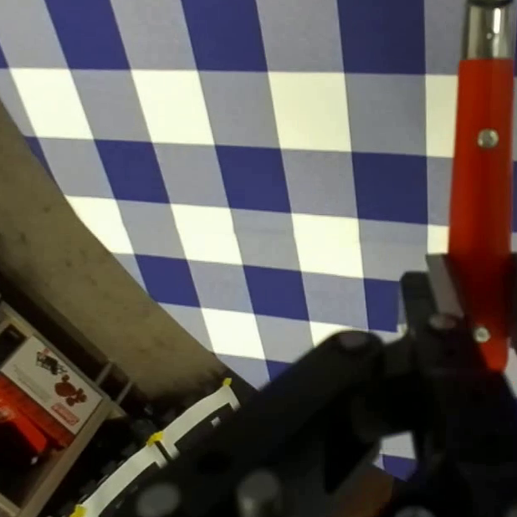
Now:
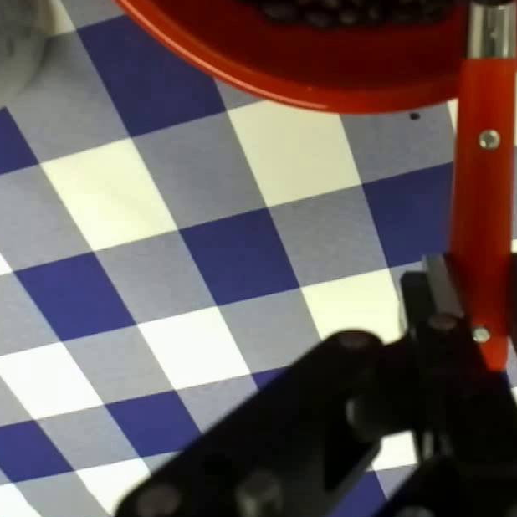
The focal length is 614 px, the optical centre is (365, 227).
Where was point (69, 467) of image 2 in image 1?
[167, 198]
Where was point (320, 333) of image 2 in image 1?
[428, 128]
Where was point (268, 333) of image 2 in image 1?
[381, 114]
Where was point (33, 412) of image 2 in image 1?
[152, 135]
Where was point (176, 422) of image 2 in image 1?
[271, 181]
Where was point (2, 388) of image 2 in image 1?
[134, 103]
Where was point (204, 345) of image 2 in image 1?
[320, 111]
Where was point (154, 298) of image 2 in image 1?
[292, 49]
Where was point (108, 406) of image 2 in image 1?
[217, 148]
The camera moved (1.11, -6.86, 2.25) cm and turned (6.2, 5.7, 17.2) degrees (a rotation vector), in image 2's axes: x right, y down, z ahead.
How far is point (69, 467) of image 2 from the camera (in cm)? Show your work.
In image 1: (167, 198)
Lens distortion: small
With the camera's turn undone = (167, 198) rotated by (-6.2, -5.7, -17.2) degrees = (107, 336)
Shift in y = 336 - 467 = -131 px
Pixels from centre = 336 - 227 = 109 px
Depth = (focal length * move down - pixels from centre * move ahead) / shift = (614 * (-6.86) - 109 * 2.25) / (-131) = (-4212.04 - 245.25) / (-131) = -4457.29 / (-131) = 34.0 cm
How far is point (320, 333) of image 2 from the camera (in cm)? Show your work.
In image 1: (428, 128)
Lens distortion: small
With the camera's turn undone = (428, 128) rotated by (-6.2, -5.7, -17.2) degrees = (345, 190)
Shift in y = 190 - 333 = -143 px
Pixels from centre = 190 - 227 = -37 px
Depth = (focal length * move down - pixels from centre * move ahead) / shift = (614 * (-6.86) - (-37) * 2.25) / (-143) = (-4212.04 - (-83.25)) / (-143) = -4128.79 / (-143) = 28.9 cm
